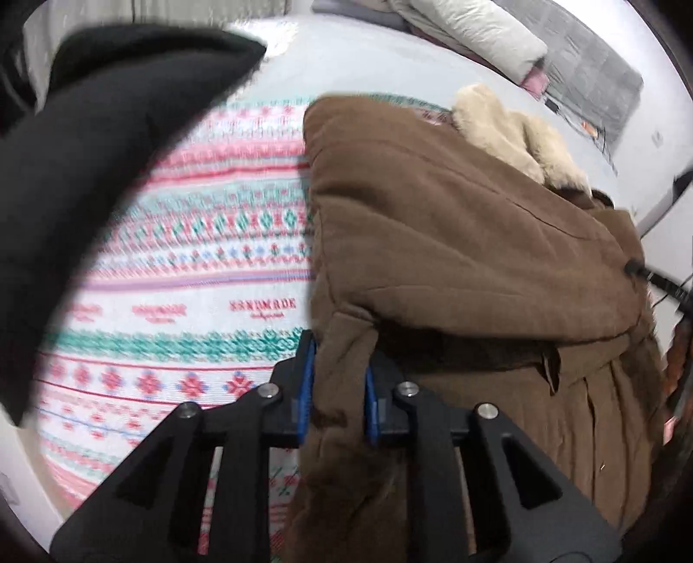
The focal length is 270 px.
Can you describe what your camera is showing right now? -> I'm looking down past my dark gripper jaws at a large piece of folded cloth, which lies partly on a surface covered in a colourful patterned fabric. A dark shape fills the left side of the view. In the background there are a fluffy cream item and some pillows or folded bedding, and another dark gripper seems to be at the right edge.
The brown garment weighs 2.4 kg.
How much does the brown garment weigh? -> The brown garment weighs 2.4 kg.
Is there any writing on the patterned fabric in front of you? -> Yes, the word "HANDMADE" is printed on it.
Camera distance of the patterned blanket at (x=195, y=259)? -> Measured from the camera, the patterned blanket at (x=195, y=259) is 158 mm away.
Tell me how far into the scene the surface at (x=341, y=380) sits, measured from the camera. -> As far as I can tell, the surface at (x=341, y=380) is 93 mm from the camera.
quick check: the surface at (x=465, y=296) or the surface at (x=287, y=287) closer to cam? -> In the depth comparison of the surface at (x=465, y=296) and the surface at (x=287, y=287), the closer one is the surface at (x=465, y=296).
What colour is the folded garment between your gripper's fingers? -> The folded garment is brown.
